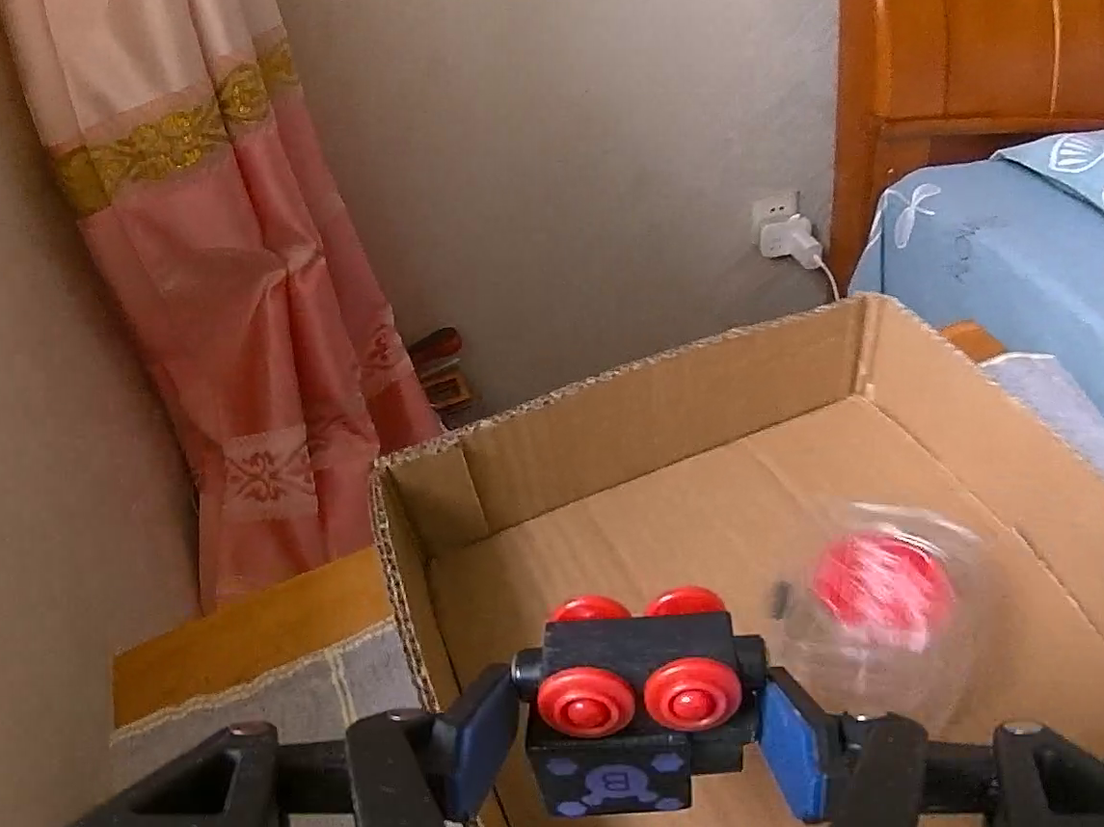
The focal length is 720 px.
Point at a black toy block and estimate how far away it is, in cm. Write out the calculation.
Location: (633, 712)
Opposite edges: (531, 711), (761, 691)
Span in pixels = √((761 − 531)² + (711 − 691)²) = 231 px
Real span ≈ 4.4 cm
Distance from the camera = focal length × real span / span in pixels = 720 × 4.4 / 231 = 13.7 cm
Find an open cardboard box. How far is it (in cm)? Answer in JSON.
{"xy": [879, 365], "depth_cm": 35.1}
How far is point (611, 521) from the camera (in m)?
0.324
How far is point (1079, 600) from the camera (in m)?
0.263
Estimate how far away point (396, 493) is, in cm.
28.0
